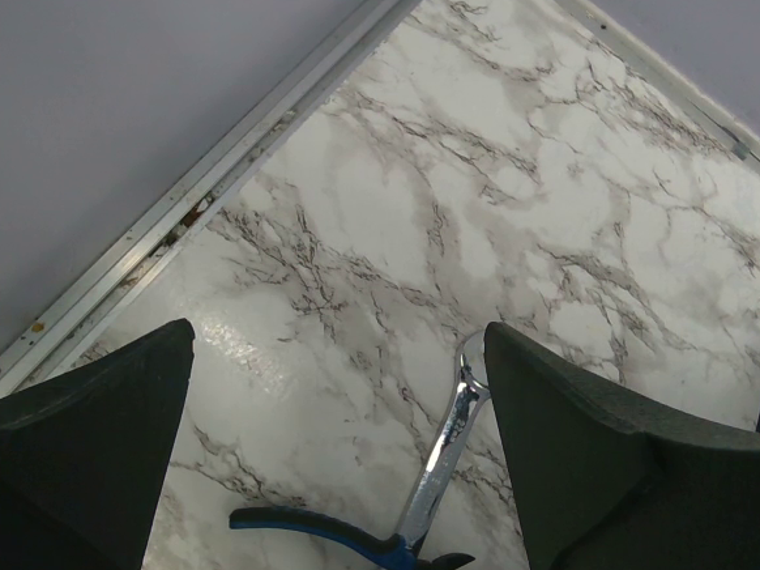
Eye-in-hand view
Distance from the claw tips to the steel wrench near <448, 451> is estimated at twenty-three centimetres.
